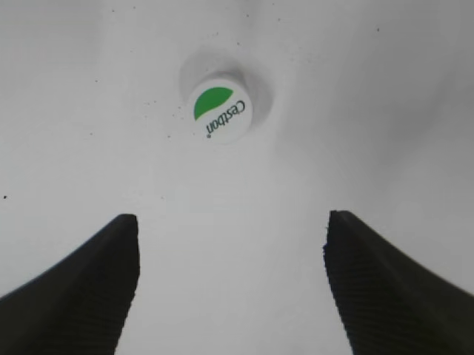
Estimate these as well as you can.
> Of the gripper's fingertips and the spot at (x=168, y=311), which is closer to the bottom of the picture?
the spot at (x=168, y=311)
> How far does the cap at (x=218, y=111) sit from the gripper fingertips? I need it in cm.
~5.3 centimeters
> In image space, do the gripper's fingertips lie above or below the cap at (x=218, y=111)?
below
